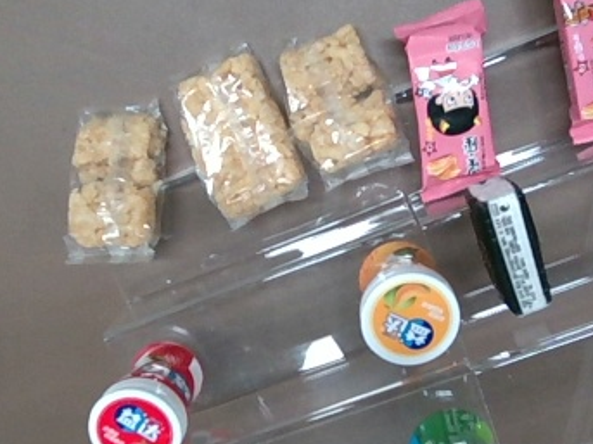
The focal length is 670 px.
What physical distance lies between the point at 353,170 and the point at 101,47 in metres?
0.211

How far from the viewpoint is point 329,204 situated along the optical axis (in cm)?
51.8

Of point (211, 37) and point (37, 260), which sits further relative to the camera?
point (37, 260)

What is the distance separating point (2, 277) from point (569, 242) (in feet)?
1.498

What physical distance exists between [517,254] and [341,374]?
21.0cm

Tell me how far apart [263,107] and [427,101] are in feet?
0.373

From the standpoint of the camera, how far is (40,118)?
526mm

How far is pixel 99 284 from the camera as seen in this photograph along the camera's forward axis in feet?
1.795

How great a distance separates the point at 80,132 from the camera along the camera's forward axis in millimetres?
507

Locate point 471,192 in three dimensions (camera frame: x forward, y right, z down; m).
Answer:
(0.402, 0.106, -0.017)

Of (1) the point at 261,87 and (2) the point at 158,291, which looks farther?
(2) the point at 158,291

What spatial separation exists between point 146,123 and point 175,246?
0.098 m

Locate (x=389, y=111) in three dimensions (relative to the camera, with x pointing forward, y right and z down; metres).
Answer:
(0.457, 0.063, -0.074)

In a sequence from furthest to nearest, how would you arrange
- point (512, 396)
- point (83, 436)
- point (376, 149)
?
point (83, 436), point (512, 396), point (376, 149)

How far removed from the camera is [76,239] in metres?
0.487

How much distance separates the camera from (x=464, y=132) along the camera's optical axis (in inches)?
17.37

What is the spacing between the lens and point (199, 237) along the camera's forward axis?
1.747ft

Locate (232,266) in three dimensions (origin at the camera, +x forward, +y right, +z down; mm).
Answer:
(534, -50, 37)

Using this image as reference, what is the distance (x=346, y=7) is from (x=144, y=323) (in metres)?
0.293

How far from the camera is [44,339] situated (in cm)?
55.9

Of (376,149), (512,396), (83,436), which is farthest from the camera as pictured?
(83,436)

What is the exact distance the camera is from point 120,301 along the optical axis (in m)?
0.549
